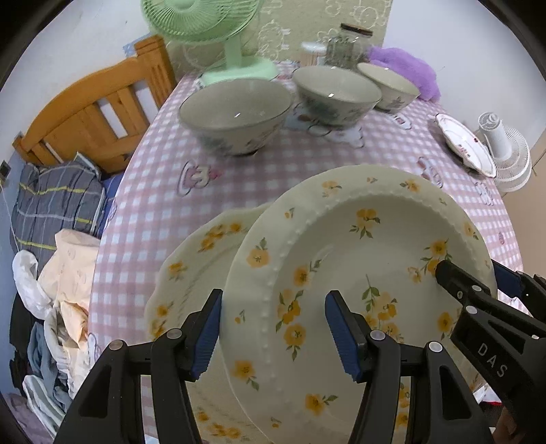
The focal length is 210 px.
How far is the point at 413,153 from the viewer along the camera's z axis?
0.849 feet

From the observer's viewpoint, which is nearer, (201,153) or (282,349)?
(282,349)

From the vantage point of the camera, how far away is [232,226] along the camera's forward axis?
172 mm

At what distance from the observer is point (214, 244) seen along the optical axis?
0.17 m

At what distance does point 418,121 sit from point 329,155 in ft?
0.87

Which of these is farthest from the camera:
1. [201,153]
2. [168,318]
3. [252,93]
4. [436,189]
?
[201,153]

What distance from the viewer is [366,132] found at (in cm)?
27.0

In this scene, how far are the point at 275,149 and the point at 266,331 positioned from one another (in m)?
0.22

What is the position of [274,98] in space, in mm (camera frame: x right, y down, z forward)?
(-1, -165, 209)

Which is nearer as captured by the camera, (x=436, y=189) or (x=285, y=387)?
(x=285, y=387)

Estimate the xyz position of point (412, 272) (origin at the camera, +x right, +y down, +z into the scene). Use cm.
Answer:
(10.0, 2.4, 12.9)

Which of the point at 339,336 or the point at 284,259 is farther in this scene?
the point at 284,259

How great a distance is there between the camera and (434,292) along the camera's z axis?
12.1 cm

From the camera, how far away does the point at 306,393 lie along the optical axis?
9.5 cm

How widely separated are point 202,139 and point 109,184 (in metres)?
0.70

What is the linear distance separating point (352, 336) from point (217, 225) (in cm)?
13.2

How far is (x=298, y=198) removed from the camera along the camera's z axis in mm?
122

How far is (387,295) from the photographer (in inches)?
5.02

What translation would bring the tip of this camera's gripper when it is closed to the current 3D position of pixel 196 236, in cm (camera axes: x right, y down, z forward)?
(-6.4, -3.7, 3.2)

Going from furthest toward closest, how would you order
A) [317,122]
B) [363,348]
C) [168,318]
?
[317,122] → [168,318] → [363,348]

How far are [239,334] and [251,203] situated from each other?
147 millimetres

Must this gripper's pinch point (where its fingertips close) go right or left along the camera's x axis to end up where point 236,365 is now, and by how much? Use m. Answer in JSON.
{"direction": "left", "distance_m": 0.019}

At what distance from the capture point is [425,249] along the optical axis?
0.420 ft

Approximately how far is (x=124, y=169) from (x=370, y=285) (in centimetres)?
93.5

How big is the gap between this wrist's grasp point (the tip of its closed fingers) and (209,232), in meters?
0.08

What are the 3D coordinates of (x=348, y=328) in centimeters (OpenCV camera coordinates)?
(3.2, 3.8, 8.0)

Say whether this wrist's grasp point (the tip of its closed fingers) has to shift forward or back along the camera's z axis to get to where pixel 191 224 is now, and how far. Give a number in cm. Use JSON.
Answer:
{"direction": "forward", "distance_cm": 7.5}
